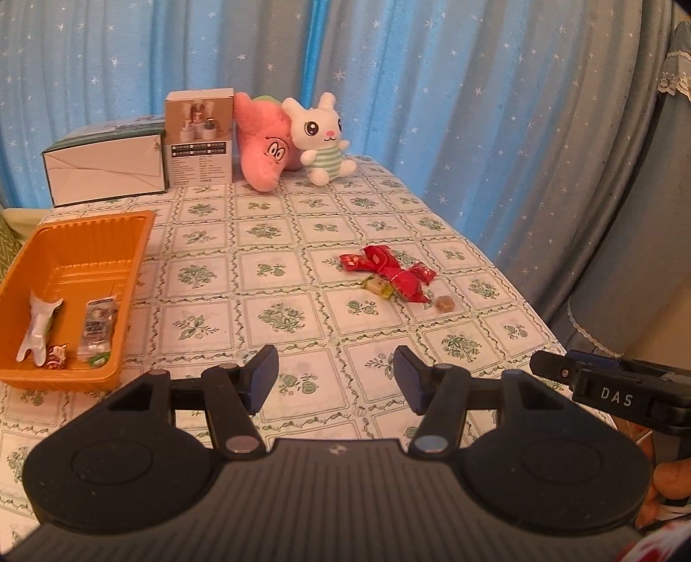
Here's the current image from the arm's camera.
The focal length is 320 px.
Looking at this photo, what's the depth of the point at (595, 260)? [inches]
Around 39.4 in

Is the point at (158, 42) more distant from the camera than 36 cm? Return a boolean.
True

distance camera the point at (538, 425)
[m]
Around 0.058 m

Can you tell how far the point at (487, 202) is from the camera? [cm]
Around 104.0 cm

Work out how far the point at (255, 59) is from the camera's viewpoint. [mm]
Around 673 mm

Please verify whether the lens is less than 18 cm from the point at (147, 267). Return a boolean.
False

